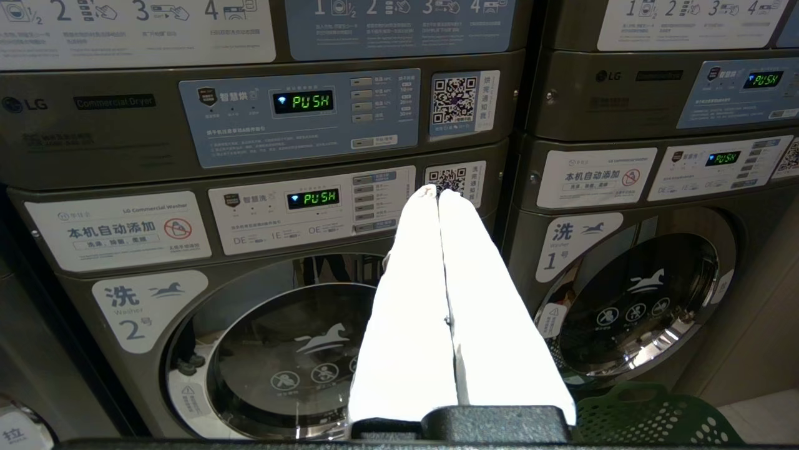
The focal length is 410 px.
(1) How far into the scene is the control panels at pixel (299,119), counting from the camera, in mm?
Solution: It's roughly 498 millimeters from the lens.
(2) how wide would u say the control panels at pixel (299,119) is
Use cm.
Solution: roughly 10.2 centimeters
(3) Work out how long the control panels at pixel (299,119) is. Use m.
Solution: Around 0.279 meters, longest side.
